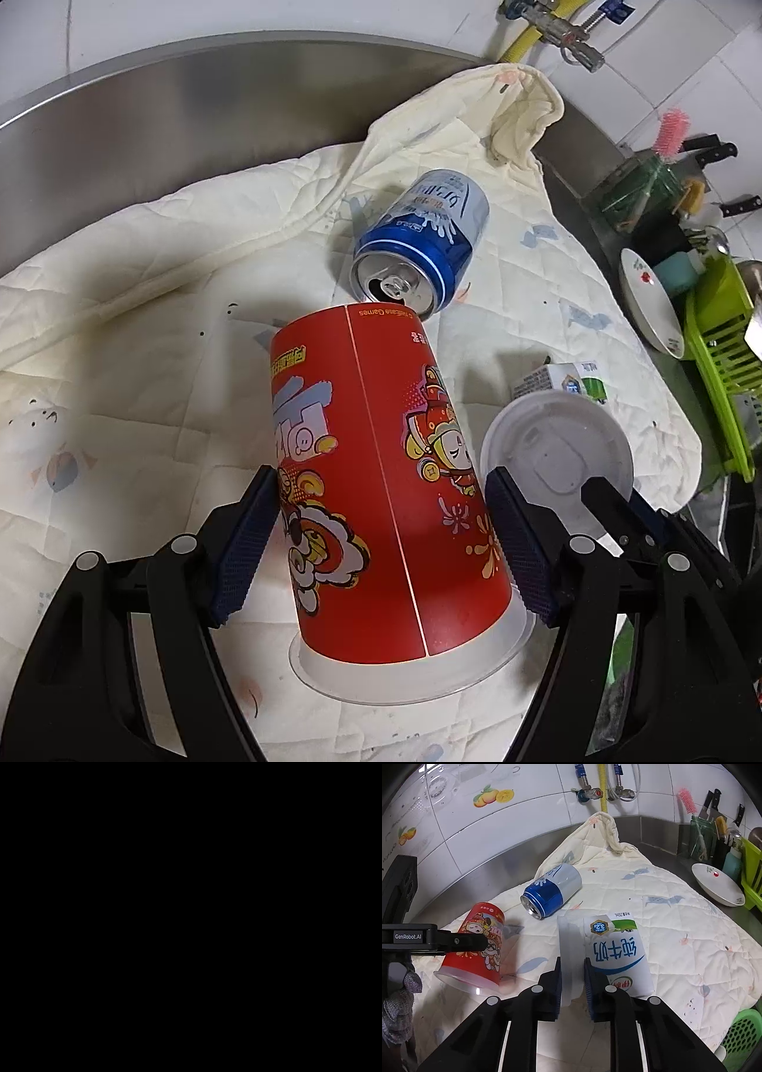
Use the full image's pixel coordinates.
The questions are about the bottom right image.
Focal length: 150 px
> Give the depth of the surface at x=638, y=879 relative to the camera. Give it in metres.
0.291 metres.
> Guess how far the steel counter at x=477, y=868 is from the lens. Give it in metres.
0.275 metres.
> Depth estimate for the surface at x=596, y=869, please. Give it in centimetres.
35.1 centimetres.
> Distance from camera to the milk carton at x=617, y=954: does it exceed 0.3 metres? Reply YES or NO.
NO.
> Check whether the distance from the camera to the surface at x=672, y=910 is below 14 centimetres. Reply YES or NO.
NO.
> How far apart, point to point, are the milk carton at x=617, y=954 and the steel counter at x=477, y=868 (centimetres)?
34.2 centimetres.
